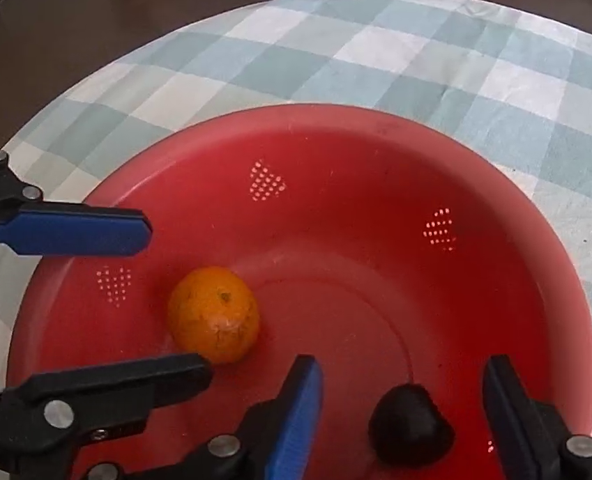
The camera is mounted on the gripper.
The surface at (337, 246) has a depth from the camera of 188 mm.
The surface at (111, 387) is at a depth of 95 mm.
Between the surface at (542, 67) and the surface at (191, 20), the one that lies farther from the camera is the surface at (191, 20).
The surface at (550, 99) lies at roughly 233 mm from the camera.
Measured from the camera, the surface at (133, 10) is 1714 mm away.
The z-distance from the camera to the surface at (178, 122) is 274 mm.
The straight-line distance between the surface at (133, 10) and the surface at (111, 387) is 2105 mm.
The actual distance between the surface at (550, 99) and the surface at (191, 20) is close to 1571 mm.
